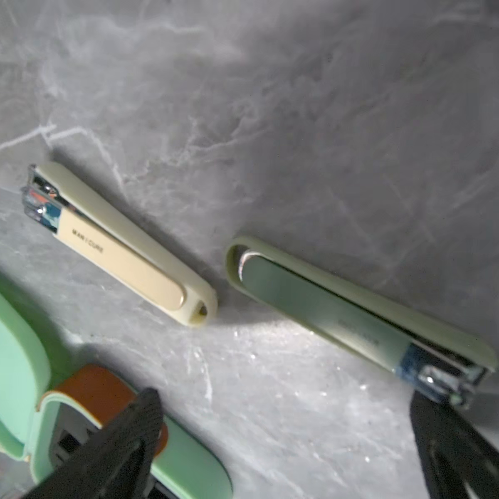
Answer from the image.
- Please give the horizontal and the vertical move that line up the jaws with the green clipper at pixel (359, 311).
(1) left 0.03 m / down 0.03 m (2) right 0.03 m / up 0.03 m (3) left 0.03 m / up 0.03 m (4) right 0.03 m / down 0.03 m
- 2
- By how much should the gripper move forward to bring its tips level with the green clipper at pixel (359, 311) (meters)?
- 0.01 m
